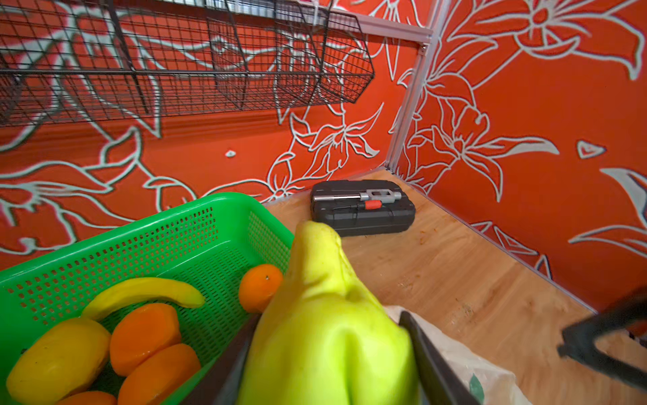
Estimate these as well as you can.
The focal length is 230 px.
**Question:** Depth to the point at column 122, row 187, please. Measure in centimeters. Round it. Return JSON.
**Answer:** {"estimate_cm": 41}

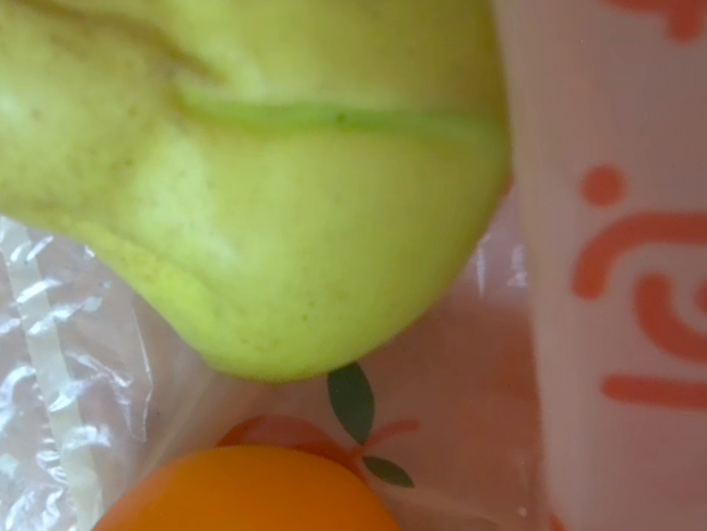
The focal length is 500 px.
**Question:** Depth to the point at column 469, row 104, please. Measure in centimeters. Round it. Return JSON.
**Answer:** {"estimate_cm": 7}

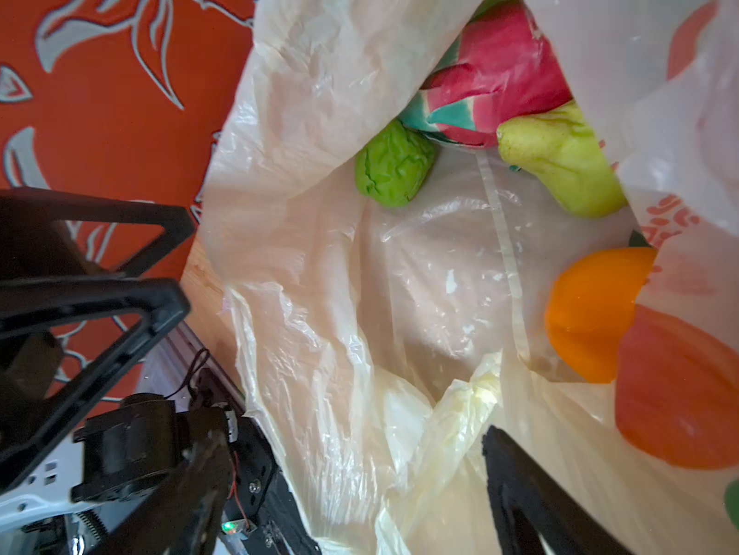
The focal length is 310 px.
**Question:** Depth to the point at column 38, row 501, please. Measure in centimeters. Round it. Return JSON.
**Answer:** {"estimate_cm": 25}

